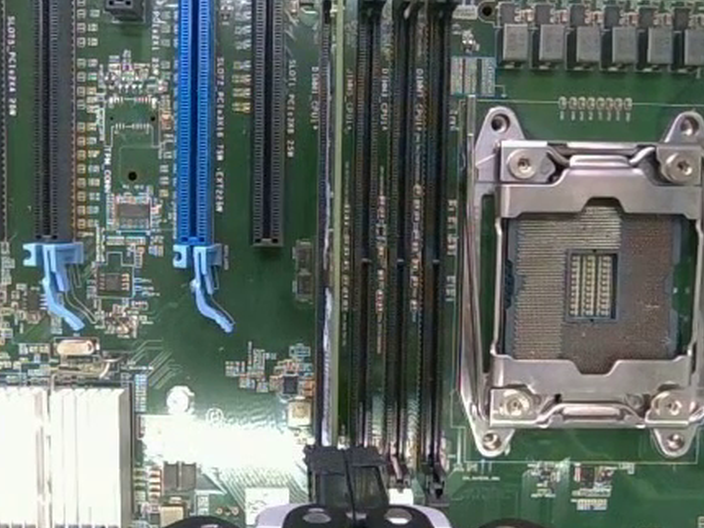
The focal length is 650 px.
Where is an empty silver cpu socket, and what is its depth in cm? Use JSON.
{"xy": [598, 285], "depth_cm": 18.7}
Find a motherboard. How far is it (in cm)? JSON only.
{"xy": [155, 357], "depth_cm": 19.0}
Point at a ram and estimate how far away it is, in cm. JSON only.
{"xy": [327, 210], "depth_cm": 18.4}
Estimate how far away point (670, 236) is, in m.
0.187
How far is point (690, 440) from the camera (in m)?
0.192
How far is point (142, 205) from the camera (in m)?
0.187
